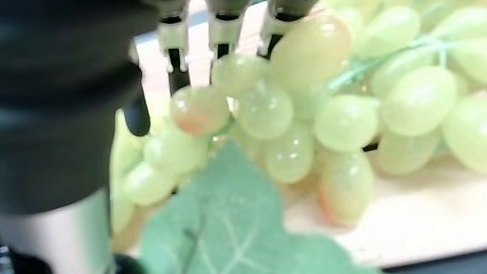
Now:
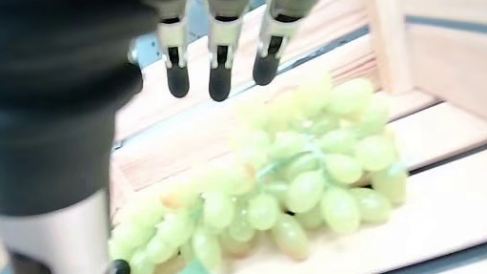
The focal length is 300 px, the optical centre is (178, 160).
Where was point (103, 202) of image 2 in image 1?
on the gripper
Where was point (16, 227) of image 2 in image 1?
on the gripper
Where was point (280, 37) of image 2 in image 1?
on the gripper
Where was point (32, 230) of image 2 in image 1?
on the gripper
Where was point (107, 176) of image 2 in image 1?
on the gripper
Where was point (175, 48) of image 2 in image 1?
on the gripper
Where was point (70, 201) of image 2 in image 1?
on the gripper
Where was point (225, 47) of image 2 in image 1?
on the gripper
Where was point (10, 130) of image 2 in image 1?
on the gripper
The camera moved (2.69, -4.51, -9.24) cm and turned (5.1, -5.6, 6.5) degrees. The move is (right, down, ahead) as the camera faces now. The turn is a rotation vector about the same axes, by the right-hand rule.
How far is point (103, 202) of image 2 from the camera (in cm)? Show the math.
Match in image 1: it moves with the camera, so can't triangulate
Estimated depth ≈ 8.2 cm
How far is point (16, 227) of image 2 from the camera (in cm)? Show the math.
Match in image 1: it moves with the camera, so can't triangulate
Estimated depth ≈ 7.5 cm
